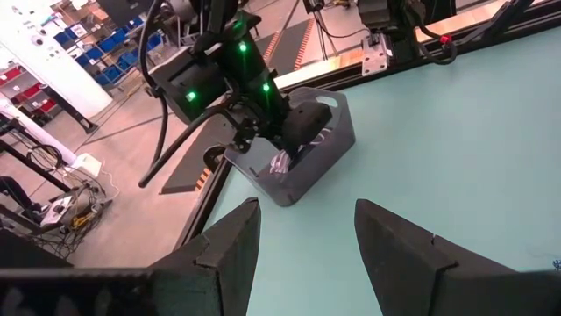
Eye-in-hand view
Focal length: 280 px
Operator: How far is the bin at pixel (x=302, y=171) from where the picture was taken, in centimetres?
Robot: 43.0 cm.
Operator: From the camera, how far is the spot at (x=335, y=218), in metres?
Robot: 0.386 m.
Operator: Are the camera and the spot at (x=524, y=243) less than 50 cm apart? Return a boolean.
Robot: True
